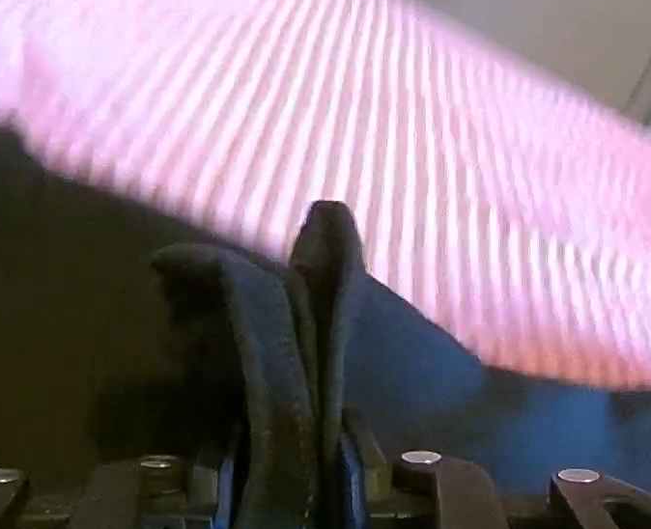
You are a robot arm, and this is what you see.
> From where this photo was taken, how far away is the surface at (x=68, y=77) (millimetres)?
357
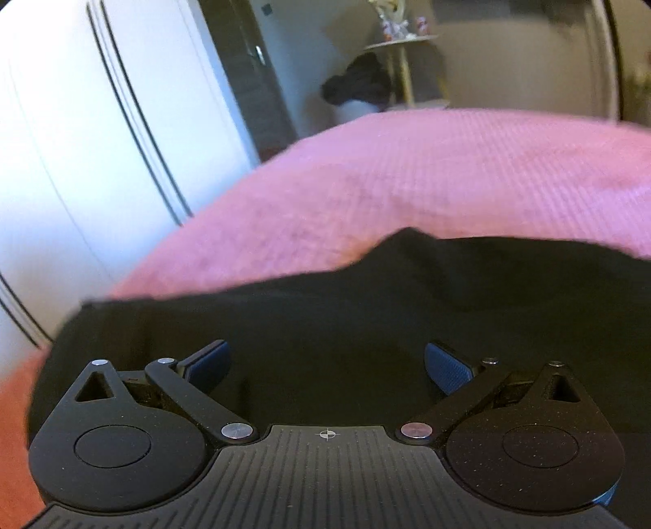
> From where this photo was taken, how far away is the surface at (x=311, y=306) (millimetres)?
218
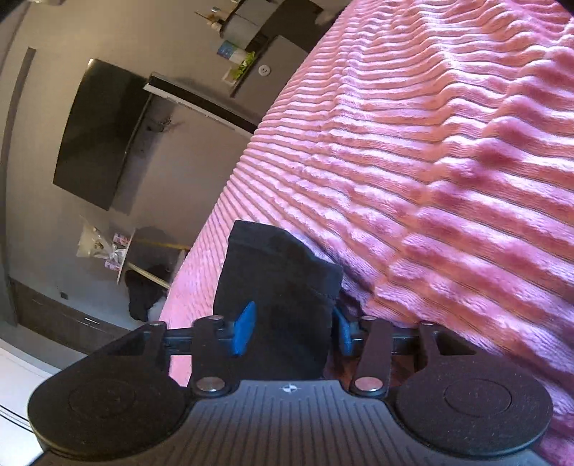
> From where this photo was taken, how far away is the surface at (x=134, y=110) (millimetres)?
1342
